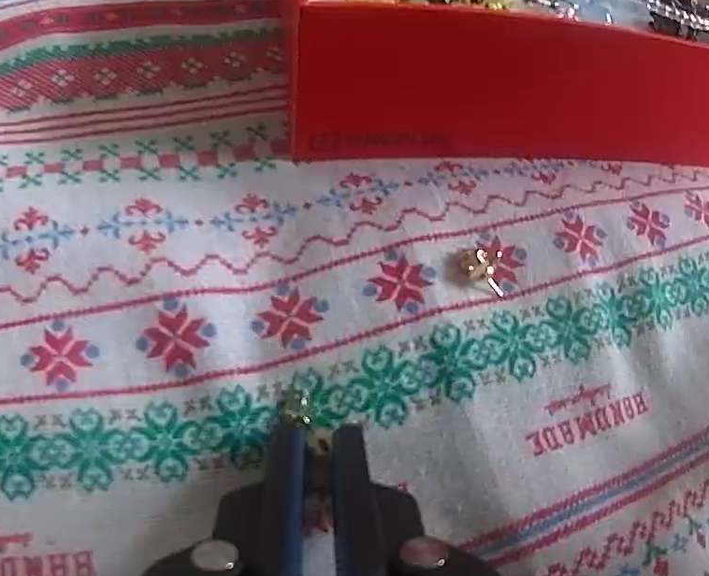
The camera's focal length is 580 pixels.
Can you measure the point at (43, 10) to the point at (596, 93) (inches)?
~7.4in.

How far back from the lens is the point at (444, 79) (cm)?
~14.3cm.

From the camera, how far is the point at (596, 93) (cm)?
~15.2cm.

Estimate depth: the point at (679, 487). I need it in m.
~0.127m.

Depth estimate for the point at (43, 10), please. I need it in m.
~0.168m.

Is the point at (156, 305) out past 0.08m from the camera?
Yes.

